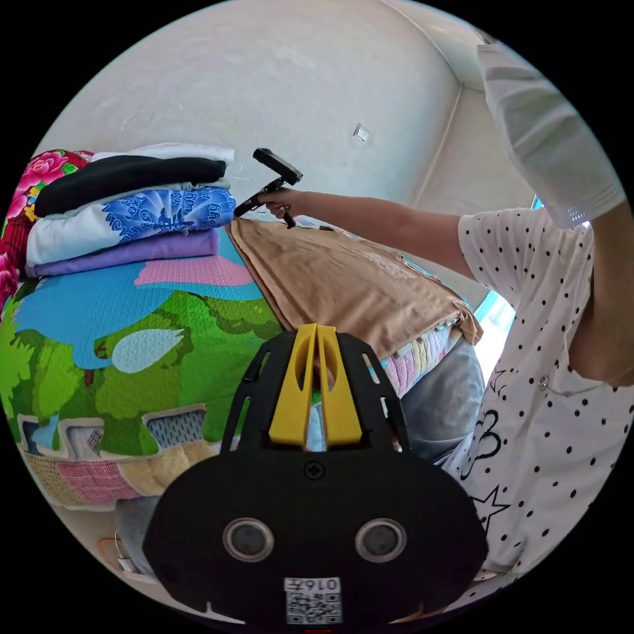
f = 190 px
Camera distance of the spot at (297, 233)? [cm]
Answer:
57.5 centimetres.
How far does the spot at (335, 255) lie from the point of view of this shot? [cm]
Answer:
47.4 centimetres.
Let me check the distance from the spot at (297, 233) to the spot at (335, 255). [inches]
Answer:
7.6 inches.
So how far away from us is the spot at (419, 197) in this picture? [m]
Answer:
1.473 metres.
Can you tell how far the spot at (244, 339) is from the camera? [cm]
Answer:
16.5 centimetres.
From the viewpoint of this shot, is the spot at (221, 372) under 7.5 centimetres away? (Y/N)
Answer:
N.
